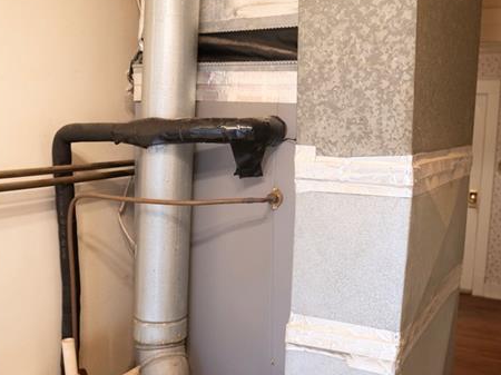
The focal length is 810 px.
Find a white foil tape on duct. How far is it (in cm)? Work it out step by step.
Pixel: (380, 173)
Edge pixels: (295, 175), (469, 170)
Span in the image = √((469 − 295)² + (175 − 170)²) = 174 px
True span ≈ 32.7 cm
Depth = focal length × true span ÷ span in the image = 810 × 32.7 ÷ 174 = 152.2 cm
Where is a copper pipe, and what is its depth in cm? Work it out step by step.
Pixel: (151, 201)
Edge pixels: (69, 257), (278, 188)
Span in the image = √((278 − 69)² + (257 − 188)²) = 220 px
True span ≈ 49.0 cm
Depth = focal length × true span ÷ span in the image = 810 × 49.0 ÷ 220 = 180.4 cm
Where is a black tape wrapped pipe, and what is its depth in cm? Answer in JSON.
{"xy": [143, 137], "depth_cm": 172.0}
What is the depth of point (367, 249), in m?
1.505
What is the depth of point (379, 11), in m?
1.446
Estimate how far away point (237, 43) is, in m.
1.794
